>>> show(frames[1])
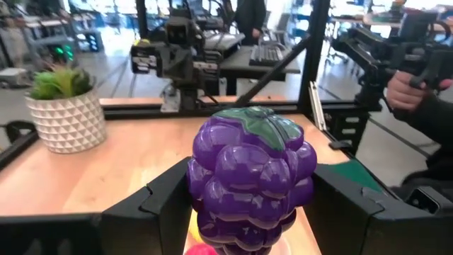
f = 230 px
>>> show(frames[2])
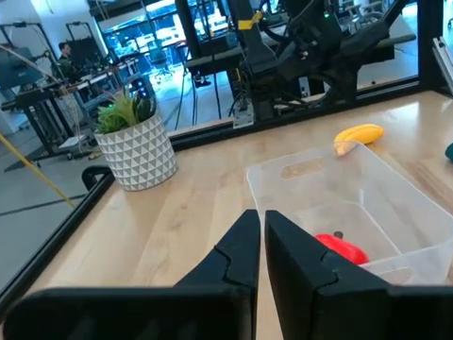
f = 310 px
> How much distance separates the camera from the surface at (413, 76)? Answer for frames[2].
Somewhere near 0.678 m.
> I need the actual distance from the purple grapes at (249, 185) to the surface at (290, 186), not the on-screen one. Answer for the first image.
0.014 m
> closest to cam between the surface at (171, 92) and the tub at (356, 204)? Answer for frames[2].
The tub at (356, 204) is closer to the camera.
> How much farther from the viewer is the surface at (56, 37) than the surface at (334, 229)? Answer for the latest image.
The surface at (56, 37) is farther by 3.639 m.
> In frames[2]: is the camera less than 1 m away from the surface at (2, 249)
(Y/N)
N
